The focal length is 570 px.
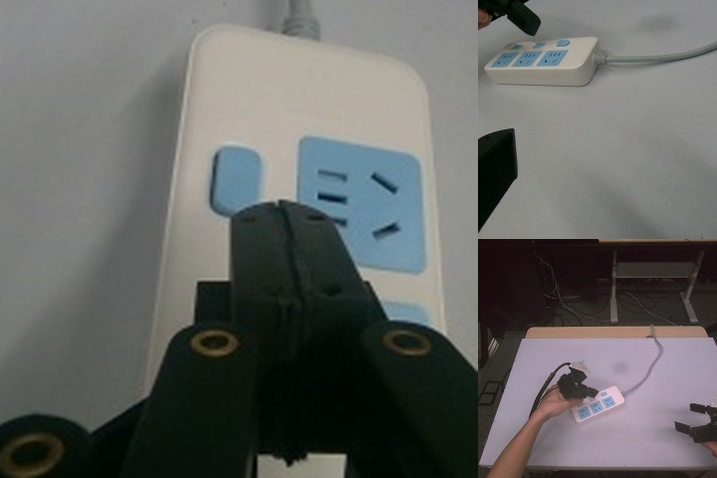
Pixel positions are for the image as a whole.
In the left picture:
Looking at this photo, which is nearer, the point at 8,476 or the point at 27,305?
the point at 8,476

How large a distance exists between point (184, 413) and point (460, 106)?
18.0 centimetres

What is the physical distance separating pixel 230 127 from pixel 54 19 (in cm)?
7.9

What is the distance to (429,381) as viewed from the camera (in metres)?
0.062

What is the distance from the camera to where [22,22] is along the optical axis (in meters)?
0.176

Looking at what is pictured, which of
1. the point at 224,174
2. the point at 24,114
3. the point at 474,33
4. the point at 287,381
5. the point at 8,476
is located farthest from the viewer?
the point at 474,33

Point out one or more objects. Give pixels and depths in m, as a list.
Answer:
- small blue switch [237,177]: 0.140 m

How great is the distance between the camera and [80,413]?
0.460 ft

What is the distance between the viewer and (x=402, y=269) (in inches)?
5.55

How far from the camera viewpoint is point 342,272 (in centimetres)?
8.3

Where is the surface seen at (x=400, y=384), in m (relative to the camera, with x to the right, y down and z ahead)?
(0.017, 0.015, 0.062)

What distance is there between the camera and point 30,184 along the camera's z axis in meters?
0.158

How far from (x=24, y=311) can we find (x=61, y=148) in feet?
0.160

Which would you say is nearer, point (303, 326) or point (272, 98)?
point (303, 326)

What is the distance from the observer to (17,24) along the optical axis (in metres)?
0.175

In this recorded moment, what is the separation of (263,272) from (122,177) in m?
0.092

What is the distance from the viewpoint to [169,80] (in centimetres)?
18.0

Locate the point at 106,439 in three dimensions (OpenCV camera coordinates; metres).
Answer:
(-0.014, 0.021, 0.061)
